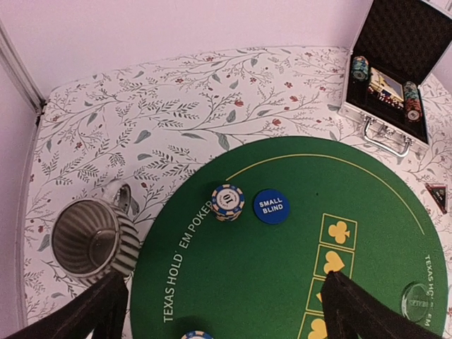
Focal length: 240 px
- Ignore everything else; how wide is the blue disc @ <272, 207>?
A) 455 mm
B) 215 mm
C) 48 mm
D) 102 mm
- C
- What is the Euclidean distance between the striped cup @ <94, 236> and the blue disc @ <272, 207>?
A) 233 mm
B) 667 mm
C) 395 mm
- A
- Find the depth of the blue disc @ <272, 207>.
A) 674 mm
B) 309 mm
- B
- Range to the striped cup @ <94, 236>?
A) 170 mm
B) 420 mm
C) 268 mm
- C
